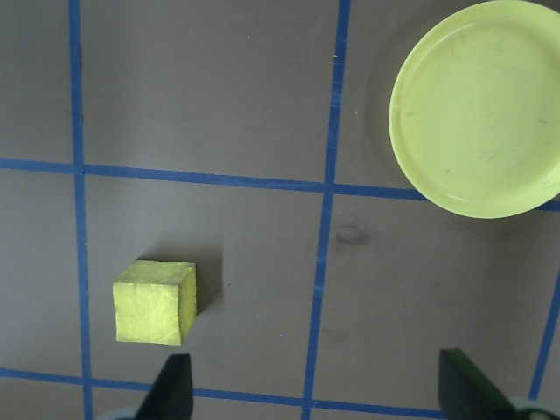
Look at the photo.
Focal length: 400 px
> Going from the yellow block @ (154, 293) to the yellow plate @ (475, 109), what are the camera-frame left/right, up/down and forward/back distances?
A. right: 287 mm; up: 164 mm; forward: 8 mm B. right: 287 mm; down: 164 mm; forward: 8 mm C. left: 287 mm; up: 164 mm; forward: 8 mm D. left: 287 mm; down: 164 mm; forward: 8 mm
A
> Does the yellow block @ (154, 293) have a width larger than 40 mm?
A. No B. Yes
B
